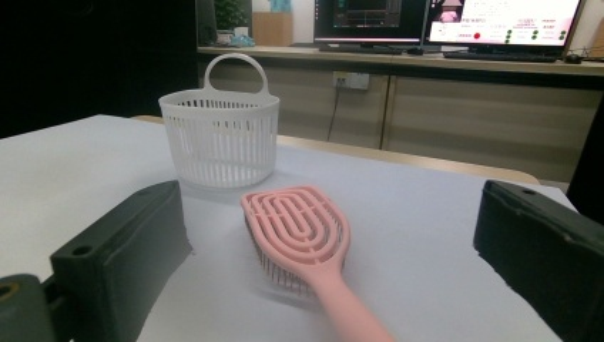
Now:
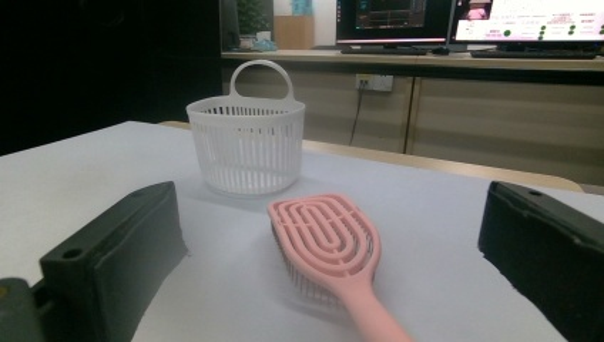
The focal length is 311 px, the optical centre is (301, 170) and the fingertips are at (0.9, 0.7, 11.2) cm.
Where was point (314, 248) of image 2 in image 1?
[286, 238]
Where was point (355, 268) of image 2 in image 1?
[325, 256]
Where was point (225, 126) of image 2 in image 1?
[200, 118]
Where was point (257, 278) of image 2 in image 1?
[229, 268]
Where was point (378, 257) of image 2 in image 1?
[347, 245]
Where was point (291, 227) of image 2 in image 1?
[263, 217]
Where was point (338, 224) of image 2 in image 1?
[310, 214]
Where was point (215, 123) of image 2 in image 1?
[190, 115]
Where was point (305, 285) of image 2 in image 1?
[277, 274]
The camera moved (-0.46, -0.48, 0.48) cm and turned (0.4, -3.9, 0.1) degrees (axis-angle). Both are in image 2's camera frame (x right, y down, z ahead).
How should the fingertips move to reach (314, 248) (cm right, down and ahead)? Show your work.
In image 1: (286, 238)
Lens distortion: small
Corrected for the turn = (286, 238) rotated by (-0.4, 3.9, -0.1) degrees = (307, 240)
Shift in y = 240 - 248 = -8 px, too small to triangulate
Depth by eye ≈ 21.7 cm
Right of the camera = (x - centre x) * depth / focal length = (314 - 301) * 21.7 / 311 = 0.9 cm
Down from the camera = (y - centre y) * depth / focal length = (248 - 170) * 21.7 / 311 = 5.4 cm
From the fingertips = (right, down, depth) - fingertips = (0.9, 5.4, 21.7) - (0.9, 0.7, 11.2) = (0.0, 4.7, 10.5) cm
Is that point where the fingertips would close? no
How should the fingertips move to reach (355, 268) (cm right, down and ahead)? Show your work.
In image 1: (325, 256)
Lens distortion: small
Corrected for the turn = (325, 256) rotated by (-0.4, 3.9, -0.1) degrees = (347, 259)
Shift in y = 259 - 268 = -9 px, too small to triangulate
Depth by eye ≈ 20.5 cm
Right of the camera = (x - centre x) * depth / focal length = (355 - 301) * 20.5 / 311 = 3.6 cm
Down from the camera = (y - centre y) * depth / focal length = (268 - 170) * 20.5 / 311 = 6.5 cm
From the fingertips = (right, down, depth) - fingertips = (3.6, 6.5, 20.5) - (0.9, 0.7, 11.2) = (2.7, 5.8, 9.3) cm
Is that point where the fingertips would close? no
